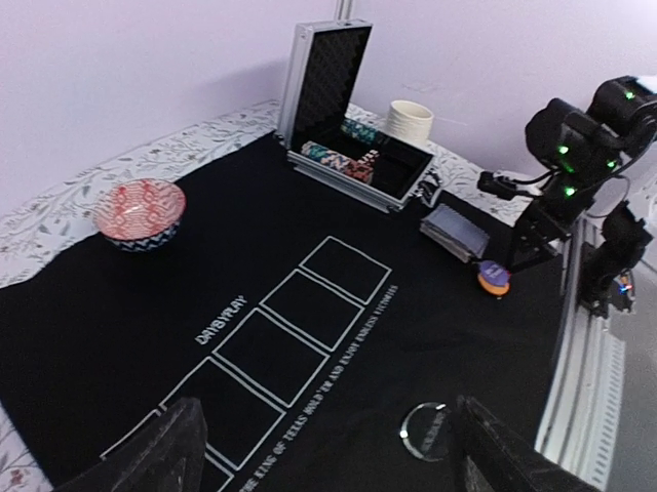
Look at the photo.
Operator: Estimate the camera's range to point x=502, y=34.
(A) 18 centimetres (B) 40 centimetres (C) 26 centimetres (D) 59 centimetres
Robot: (D)
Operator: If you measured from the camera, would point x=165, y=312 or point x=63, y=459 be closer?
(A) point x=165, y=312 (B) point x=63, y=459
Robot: (B)
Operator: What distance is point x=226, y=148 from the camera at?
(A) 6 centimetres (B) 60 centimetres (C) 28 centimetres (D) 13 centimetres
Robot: (B)
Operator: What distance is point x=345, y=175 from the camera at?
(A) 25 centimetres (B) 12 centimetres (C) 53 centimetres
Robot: (C)
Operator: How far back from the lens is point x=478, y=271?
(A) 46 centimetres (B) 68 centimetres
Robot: (A)
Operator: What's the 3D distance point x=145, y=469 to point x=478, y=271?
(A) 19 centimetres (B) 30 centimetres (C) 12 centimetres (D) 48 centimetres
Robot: (D)
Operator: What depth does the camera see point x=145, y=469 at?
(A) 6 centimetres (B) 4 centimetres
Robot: (A)
